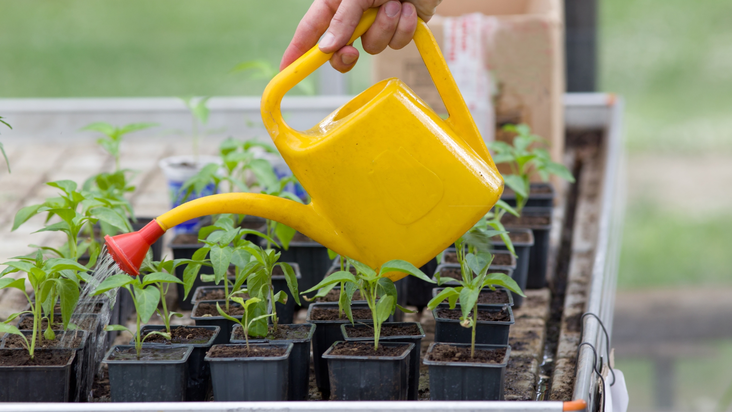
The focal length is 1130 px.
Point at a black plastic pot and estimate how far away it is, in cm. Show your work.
Position in the image: (326, 341)
Edges: (323, 398), (336, 302)
Size in pixels = sqrt((336 - 323)**2 + (398 - 302)**2) = 97 px
Real size ~ 7.9 cm
Depth = focal length * real size / size in pixels = 1130 * 7.9 / 97 = 92.0 cm
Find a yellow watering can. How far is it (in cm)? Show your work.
Position in the image: (363, 170)
Edges: (105, 237), (483, 144)
Size in pixels = sqrt((483 - 105)**2 + (237 - 144)**2) = 389 px
Real size ~ 29.9 cm
Depth = focal length * real size / size in pixels = 1130 * 29.9 / 389 = 86.9 cm
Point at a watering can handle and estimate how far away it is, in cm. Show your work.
Position in the image: (428, 58)
Edges: (274, 78), (461, 95)
Size in pixels = sqrt((461 - 274)**2 + (95 - 78)**2) = 188 px
Real size ~ 14.7 cm
Depth = focal length * real size / size in pixels = 1130 * 14.7 / 188 = 88.4 cm
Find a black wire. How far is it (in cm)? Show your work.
Position in the image: (605, 338)
Edges: (586, 312), (614, 384)
Size in pixels = sqrt((614 - 586)**2 + (384 - 312)**2) = 77 px
Real size ~ 6.5 cm
Depth = focal length * real size / size in pixels = 1130 * 6.5 / 77 = 95.4 cm
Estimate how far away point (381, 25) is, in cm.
89.1
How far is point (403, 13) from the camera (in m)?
0.889
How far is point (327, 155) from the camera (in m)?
0.858
